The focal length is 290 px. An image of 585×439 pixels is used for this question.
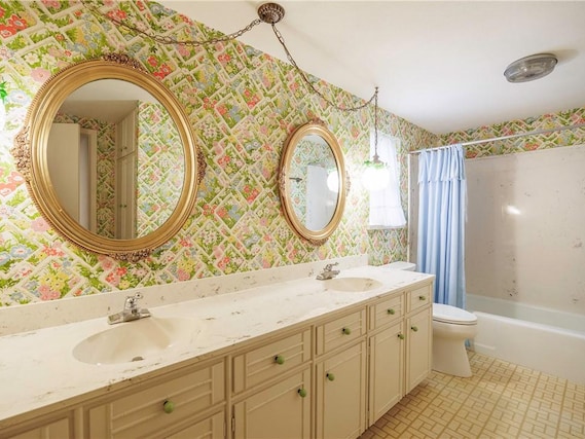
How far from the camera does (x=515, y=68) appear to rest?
2.02 metres

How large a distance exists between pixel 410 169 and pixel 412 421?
7.81 ft

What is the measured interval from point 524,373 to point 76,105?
3.56 meters

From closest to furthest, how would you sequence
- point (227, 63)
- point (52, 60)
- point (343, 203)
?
point (52, 60) < point (227, 63) < point (343, 203)

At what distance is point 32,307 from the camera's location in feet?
3.49

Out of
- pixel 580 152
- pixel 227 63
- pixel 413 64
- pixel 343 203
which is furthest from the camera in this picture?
pixel 580 152

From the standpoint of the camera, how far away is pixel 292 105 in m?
2.01

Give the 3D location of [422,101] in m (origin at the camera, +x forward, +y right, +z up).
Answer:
(2.67, 1.15, 1.06)

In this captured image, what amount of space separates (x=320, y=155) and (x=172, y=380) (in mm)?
1739

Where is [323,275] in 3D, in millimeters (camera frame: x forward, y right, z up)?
(2053, 212, -388)

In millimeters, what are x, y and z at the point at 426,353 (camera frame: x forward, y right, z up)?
(2194, 978, -983)

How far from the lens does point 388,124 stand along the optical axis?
2.95 metres

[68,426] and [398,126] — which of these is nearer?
[68,426]

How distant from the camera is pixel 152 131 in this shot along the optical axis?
4.52 feet

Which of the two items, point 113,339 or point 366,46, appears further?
point 366,46

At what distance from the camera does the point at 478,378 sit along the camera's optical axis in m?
2.40

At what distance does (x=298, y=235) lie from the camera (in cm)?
204

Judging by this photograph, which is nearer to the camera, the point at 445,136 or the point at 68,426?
the point at 68,426

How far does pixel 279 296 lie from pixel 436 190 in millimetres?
2187

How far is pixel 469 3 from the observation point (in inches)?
56.9

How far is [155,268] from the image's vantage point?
138 centimetres

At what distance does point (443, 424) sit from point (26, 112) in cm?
270

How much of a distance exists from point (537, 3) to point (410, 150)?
186 cm
